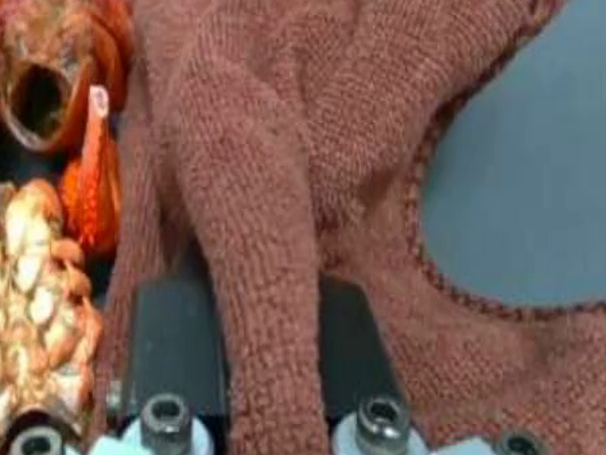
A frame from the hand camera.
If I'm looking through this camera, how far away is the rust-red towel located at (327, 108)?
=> 0.149 meters
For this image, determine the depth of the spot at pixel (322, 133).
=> 0.147 meters
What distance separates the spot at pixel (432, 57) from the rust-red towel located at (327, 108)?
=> 0.029 meters
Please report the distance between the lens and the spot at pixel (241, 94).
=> 0.131 meters
